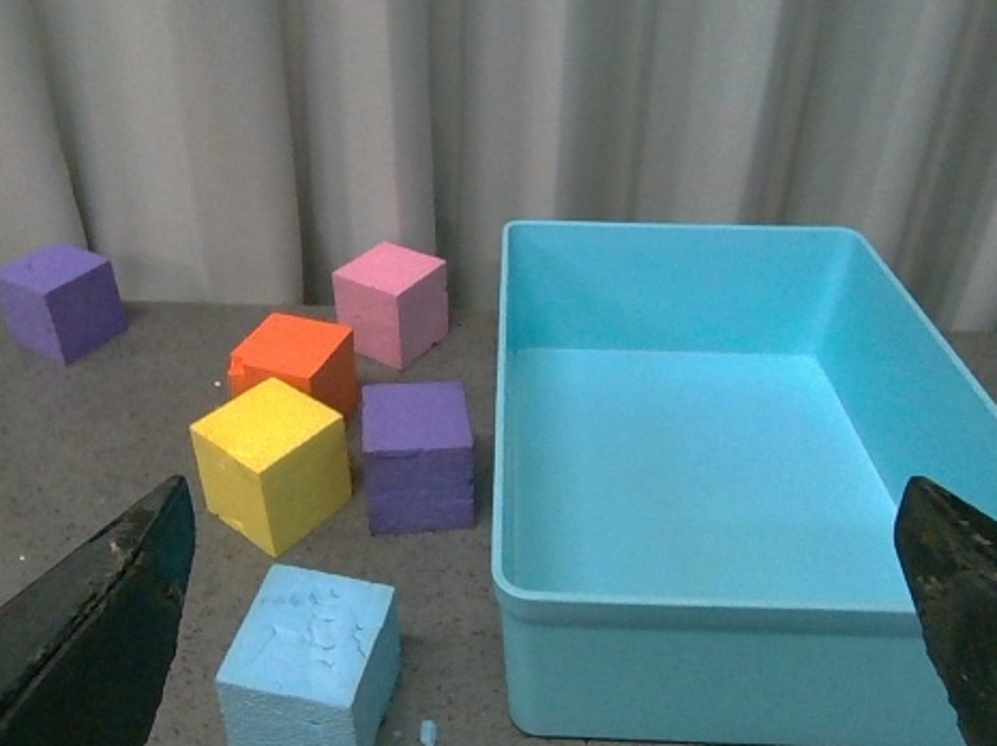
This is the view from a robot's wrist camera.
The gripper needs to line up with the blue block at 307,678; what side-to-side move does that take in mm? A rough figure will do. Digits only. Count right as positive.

-68

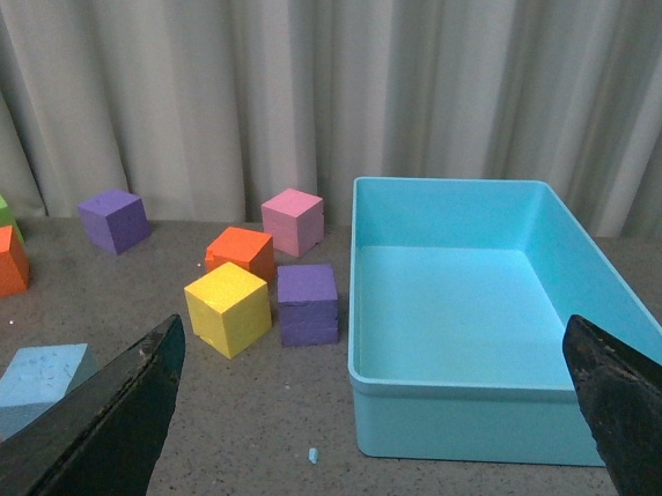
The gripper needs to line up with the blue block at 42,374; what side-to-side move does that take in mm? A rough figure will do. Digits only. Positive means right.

-239

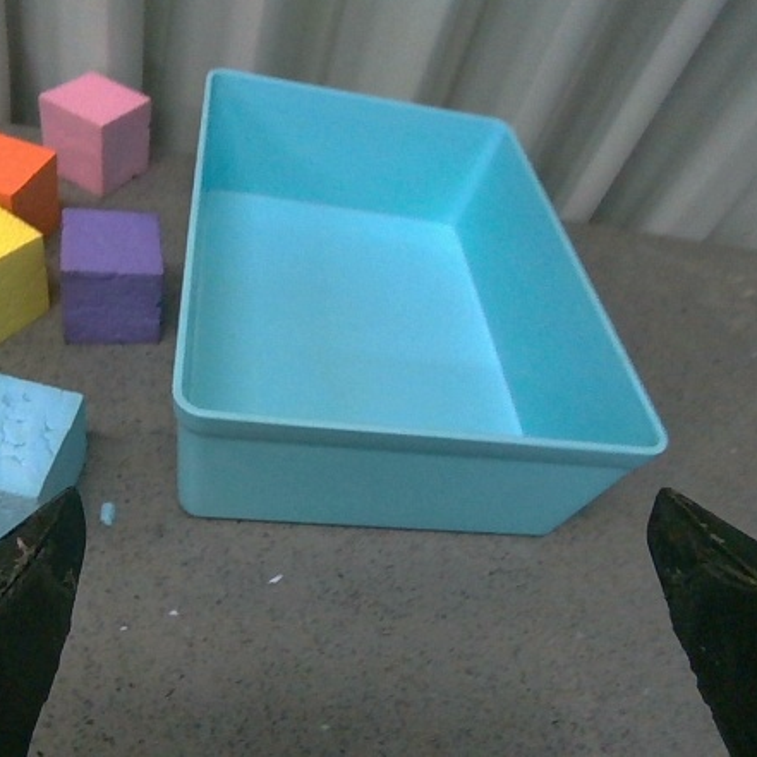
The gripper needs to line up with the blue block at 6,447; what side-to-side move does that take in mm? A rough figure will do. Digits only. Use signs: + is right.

-139

